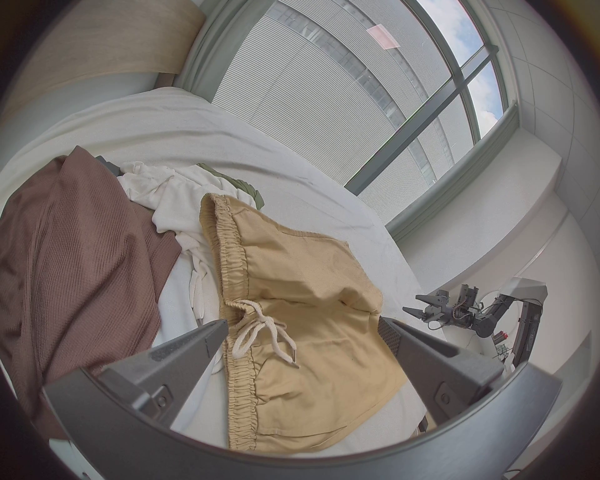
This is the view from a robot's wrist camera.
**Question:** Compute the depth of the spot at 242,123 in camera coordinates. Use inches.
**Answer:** 28.7 inches

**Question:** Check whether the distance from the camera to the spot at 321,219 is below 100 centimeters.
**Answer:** yes

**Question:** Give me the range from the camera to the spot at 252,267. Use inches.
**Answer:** 6.9 inches

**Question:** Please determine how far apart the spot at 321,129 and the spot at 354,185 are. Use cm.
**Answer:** 59.5 centimeters

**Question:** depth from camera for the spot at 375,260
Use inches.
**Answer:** 25.6 inches

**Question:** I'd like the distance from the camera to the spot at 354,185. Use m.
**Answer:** 1.420 meters

